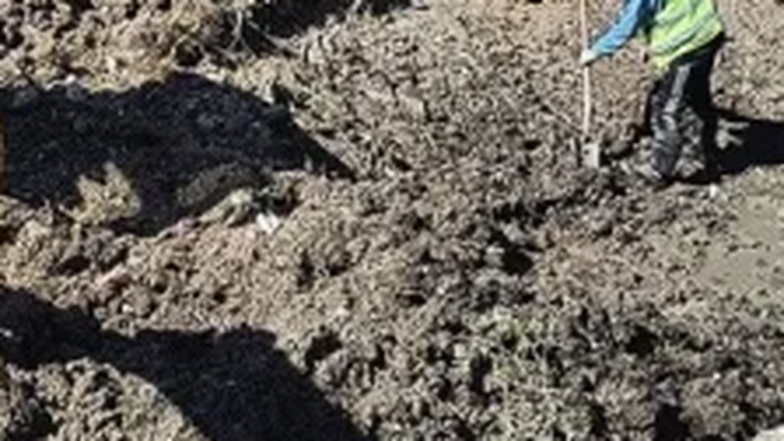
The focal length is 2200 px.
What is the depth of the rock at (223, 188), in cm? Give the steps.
Edges: (176, 208), (256, 169)
True span ≈ 36.7 cm
Span in pixels = √((256 − 176)² + (208 − 169)²) = 89 px
Distance from the camera = focal length × true span / span in pixels = 2200 × 36.7 / 89 = 907.2 cm
